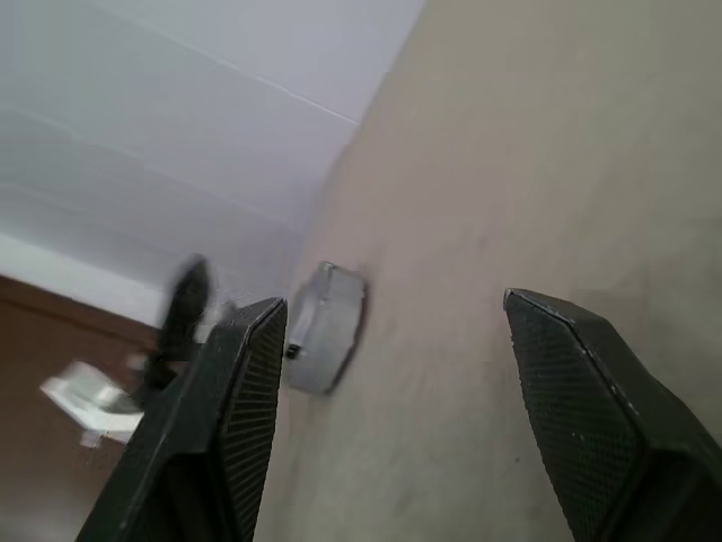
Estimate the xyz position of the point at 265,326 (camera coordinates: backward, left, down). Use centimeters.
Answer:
(-8.0, 1.6, 1.0)

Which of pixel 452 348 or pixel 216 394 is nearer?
pixel 216 394

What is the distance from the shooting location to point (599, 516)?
65mm

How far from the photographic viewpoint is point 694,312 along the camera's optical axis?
0.265 ft

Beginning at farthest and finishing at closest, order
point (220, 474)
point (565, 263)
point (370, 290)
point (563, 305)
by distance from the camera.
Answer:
1. point (370, 290)
2. point (565, 263)
3. point (563, 305)
4. point (220, 474)

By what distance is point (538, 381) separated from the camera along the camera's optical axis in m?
0.085

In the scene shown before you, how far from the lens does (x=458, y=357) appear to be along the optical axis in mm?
138

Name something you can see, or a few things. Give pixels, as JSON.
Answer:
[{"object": "motor housing", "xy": [327, 328]}]

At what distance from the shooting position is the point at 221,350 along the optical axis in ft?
0.234

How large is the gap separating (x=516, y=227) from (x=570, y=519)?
87 millimetres

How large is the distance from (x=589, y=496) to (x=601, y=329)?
26 mm

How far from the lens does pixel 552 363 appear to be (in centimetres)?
7.9

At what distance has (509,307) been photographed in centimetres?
9.7

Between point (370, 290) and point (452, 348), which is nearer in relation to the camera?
point (452, 348)

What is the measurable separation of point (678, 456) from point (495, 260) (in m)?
0.090

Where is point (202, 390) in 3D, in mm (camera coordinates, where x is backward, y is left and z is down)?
(-65, 23, 18)

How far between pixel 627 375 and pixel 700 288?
31 mm

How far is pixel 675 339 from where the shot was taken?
0.272 feet
